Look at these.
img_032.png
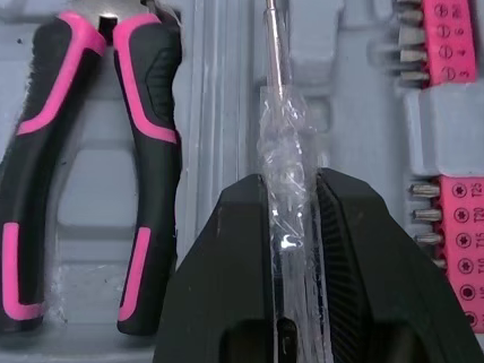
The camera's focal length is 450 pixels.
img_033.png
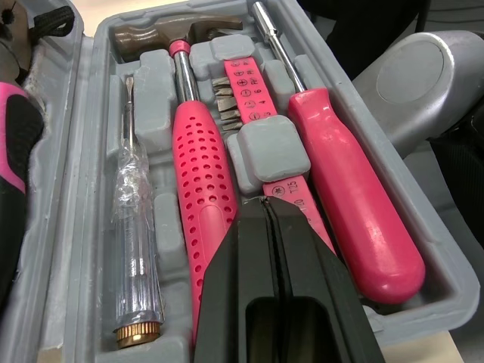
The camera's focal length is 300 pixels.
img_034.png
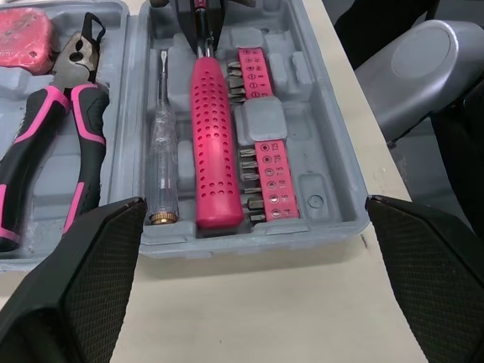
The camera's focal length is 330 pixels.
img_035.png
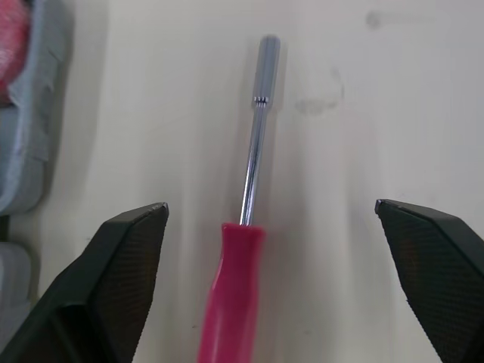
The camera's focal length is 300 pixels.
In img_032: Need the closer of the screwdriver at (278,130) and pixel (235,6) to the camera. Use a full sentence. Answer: Of pixel (235,6) and the screwdriver at (278,130), the one nearer the lens is the screwdriver at (278,130).
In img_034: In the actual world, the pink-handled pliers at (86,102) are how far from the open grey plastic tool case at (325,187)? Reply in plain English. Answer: Straight-line distance, the pink-handled pliers at (86,102) to the open grey plastic tool case at (325,187): 0.148 meters.
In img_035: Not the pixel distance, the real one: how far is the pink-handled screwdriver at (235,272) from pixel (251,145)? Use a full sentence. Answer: The Euclidean distance from the pink-handled screwdriver at (235,272) to pixel (251,145) measures 0.057 meters.
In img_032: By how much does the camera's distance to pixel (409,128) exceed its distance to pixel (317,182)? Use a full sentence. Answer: Subtracting the depth of pixel (317,182) from that of pixel (409,128) gives 0.050 meters.
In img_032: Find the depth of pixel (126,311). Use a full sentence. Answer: As far as I can tell, pixel (126,311) is 0.133 meters from the camera.
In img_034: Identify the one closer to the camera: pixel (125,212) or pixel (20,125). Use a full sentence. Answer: Between pixel (125,212) and pixel (20,125), the one more in the foreground is pixel (125,212).
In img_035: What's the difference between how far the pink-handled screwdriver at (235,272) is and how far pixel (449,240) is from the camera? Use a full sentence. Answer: The pink-handled screwdriver at (235,272) is farther from the camera than pixel (449,240) by 0.050 meters.
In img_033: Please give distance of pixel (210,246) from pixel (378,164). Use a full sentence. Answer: Measured point to point, pixel (210,246) and pixel (378,164) are 0.069 meters apart.
